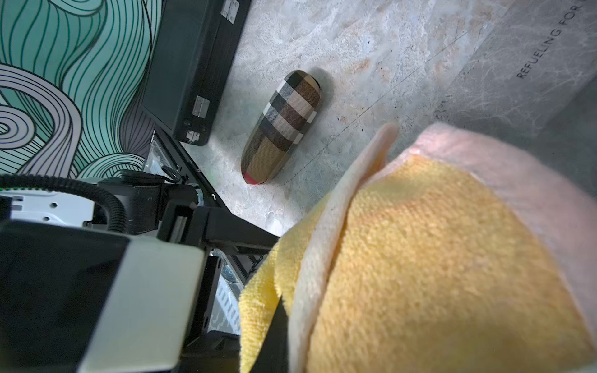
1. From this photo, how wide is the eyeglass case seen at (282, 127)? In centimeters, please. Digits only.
6.3
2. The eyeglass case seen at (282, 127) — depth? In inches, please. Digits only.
10.6
